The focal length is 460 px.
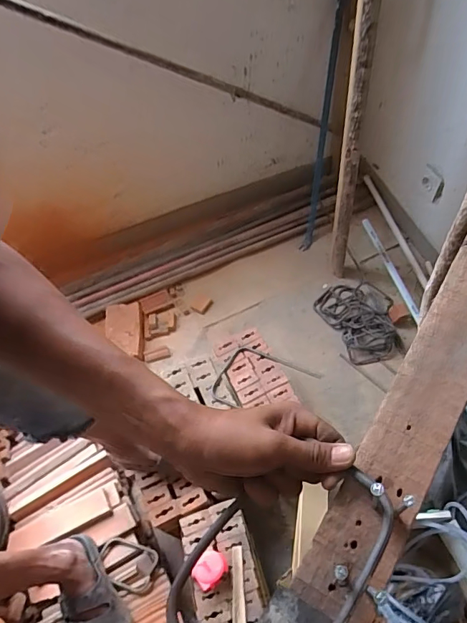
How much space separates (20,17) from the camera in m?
1.099

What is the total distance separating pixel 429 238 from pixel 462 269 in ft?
4.049

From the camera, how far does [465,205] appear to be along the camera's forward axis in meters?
0.536

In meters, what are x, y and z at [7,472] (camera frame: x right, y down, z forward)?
(-0.523, 0.411, 1.188)

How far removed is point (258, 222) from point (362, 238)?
14.46 inches

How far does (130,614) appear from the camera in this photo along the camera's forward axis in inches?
35.81

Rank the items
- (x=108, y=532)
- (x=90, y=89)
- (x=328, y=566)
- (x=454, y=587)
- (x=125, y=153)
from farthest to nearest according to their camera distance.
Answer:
(x=125, y=153) → (x=90, y=89) → (x=108, y=532) → (x=454, y=587) → (x=328, y=566)

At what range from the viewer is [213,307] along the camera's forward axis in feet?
5.093

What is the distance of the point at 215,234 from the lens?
165.8cm

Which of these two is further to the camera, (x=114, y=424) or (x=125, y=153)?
(x=125, y=153)

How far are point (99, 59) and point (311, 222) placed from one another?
79.2 centimetres

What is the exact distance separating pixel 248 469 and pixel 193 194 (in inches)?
56.03

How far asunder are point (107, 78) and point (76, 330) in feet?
3.404

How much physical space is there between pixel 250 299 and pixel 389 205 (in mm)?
586

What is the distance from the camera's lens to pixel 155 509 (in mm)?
1008

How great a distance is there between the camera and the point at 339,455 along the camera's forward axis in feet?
0.985

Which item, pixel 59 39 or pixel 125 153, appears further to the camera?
pixel 125 153

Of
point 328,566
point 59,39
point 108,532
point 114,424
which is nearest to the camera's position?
point 328,566

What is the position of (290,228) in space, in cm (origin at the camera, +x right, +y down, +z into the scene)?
(23.4, -27.4, 166.8)

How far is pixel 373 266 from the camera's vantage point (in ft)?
5.041

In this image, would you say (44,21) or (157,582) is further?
(44,21)

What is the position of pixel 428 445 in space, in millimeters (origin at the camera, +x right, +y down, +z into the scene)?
(147, 101, 304)

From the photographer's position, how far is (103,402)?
348 millimetres
